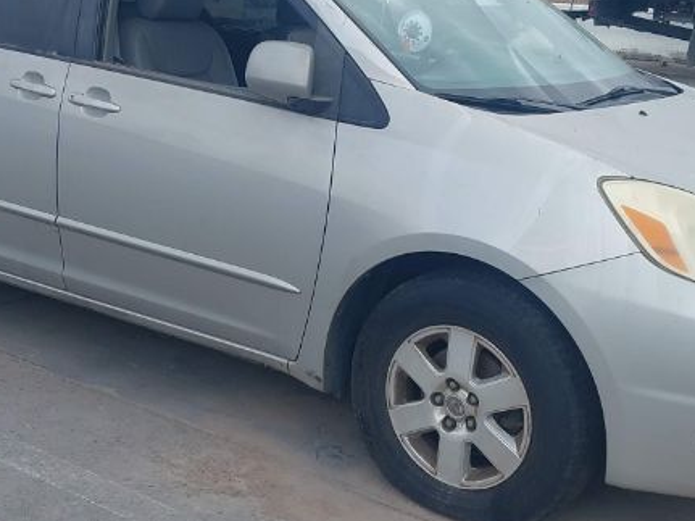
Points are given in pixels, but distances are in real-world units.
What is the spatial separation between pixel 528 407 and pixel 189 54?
189 cm

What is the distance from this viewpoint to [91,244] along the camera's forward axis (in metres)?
4.32

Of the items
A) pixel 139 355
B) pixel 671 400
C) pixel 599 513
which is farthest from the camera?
pixel 139 355

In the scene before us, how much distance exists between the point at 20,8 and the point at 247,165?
1360mm

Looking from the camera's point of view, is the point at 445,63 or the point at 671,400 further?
the point at 445,63

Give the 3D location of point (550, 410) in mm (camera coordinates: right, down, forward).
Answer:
(567, 417, 3309)

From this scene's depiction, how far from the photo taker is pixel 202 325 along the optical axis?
4133 millimetres

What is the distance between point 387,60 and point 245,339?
1072 mm

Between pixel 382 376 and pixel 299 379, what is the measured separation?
17.0 inches

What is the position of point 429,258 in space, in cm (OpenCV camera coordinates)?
(25, -1, 355)

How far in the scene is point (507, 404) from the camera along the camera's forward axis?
342 cm

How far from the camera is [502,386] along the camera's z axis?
3413mm

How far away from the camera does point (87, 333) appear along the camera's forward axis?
5118mm

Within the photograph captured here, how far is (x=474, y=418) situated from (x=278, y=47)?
1.30m

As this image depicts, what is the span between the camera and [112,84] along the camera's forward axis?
422cm

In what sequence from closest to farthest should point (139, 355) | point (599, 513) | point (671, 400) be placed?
1. point (671, 400)
2. point (599, 513)
3. point (139, 355)

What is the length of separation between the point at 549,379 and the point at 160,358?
2.07m

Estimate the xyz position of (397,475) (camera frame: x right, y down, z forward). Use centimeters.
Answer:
(16, 67, 373)

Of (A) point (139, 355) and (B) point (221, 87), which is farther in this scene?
(A) point (139, 355)

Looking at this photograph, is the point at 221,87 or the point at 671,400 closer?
the point at 671,400

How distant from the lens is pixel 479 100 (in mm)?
3703

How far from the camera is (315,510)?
3706mm

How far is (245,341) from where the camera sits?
4037mm
